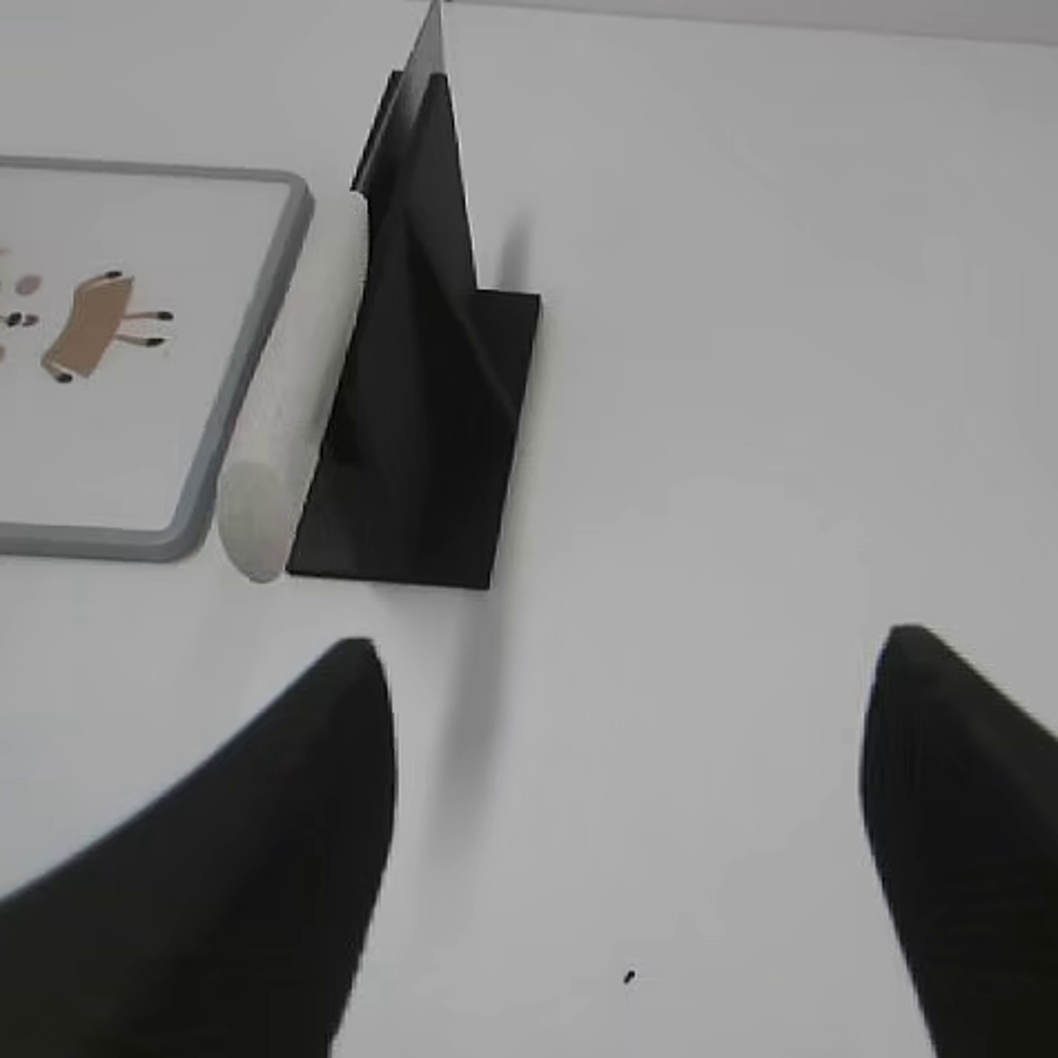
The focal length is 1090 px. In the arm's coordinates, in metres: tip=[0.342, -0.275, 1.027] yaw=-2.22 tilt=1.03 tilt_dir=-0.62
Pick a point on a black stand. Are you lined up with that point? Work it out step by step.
Black stand: pixel (406, 500)
Spot straight below the gripper: (663, 1056)
Gap right in the picture ≈ -0.088 m
Gap up in the picture ≈ 0.179 m
Picture right, in the arm's axes = (cos(yaw), sin(yaw)) = (cos(-2.22), sin(-2.22)) = (-0.605, -0.797)
Picture up, in the arm's axes = (-sin(yaw), cos(yaw)) = (0.797, -0.605)
Move = gap right × picture right + gap up × picture up = -0.088 × (-0.605, -0.797) + 0.179 × (0.797, -0.605) = (0.196, -0.038) m
Target = tip + move = (0.342, -0.275) + (0.196, -0.038) = (0.538, -0.313) m
Length of the move = √(0.196² + (-0.038)²) = 0.200 m
Lined up (within 0.02 m)? 0.200 ≥ 0.02, so no
